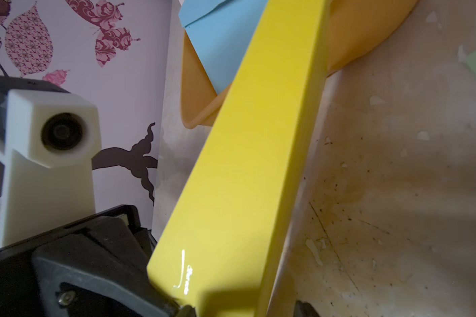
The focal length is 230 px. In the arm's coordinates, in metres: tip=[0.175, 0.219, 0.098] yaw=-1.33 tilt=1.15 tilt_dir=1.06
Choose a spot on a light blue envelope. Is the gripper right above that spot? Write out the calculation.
Light blue envelope: pixel (220, 17)
Going straight down, the gripper lands at: (246, 316)
Gap right in the picture ≈ -0.077 m
Gap up in the picture ≈ 0.220 m
Picture right, in the arm's axes = (cos(yaw), sin(yaw)) = (cos(-1.33), sin(-1.33)) = (0.238, -0.971)
Picture up, in the arm's axes = (-sin(yaw), cos(yaw)) = (0.971, 0.238)
Move = gap right × picture right + gap up × picture up = -0.077 × (0.238, -0.971) + 0.220 × (0.971, 0.238) = (0.195, 0.127) m
Goal = tip + move = (0.175, 0.219) + (0.195, 0.127) = (0.370, 0.346) m
Distance to move = √(0.195² + 0.127²) = 0.233 m
Lined up (within 0.02 m)? 0.233 ≥ 0.02, so no
